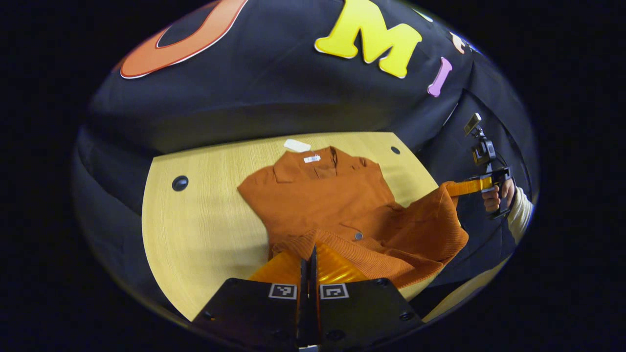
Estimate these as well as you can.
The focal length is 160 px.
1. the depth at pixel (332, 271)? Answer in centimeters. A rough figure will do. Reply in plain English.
Pixel (332, 271) appears at a camera distance of 9cm.
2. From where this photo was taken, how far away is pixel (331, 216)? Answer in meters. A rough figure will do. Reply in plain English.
The camera sees pixel (331, 216) at a depth of 0.29m.
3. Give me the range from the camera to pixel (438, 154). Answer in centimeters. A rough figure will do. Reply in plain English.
The distance between the lens and pixel (438, 154) is 64cm.
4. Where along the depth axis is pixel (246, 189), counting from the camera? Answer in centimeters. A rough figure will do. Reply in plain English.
From where the picture was taken, pixel (246, 189) is about 29cm away.
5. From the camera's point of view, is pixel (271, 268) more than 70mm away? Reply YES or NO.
YES.
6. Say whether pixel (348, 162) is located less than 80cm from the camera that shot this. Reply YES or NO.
YES.
